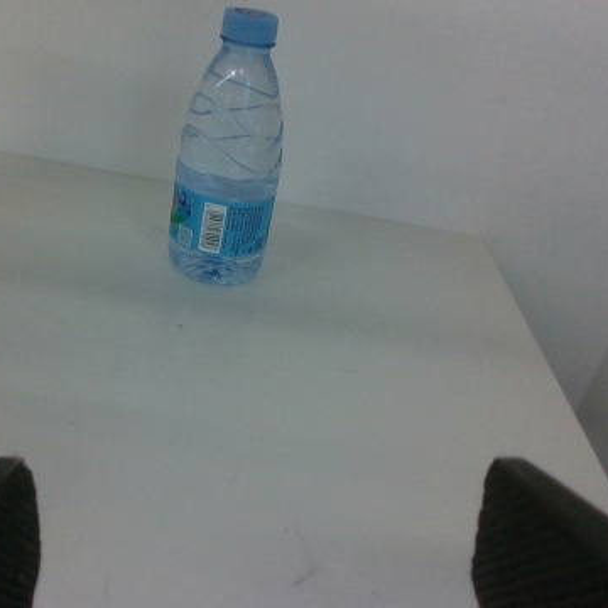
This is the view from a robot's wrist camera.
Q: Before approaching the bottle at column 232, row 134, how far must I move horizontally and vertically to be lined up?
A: Left: 0.3 centimetres, up: 0.9 centimetres
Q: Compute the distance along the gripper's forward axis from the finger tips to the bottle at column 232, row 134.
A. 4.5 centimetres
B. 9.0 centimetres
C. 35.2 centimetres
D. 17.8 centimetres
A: C
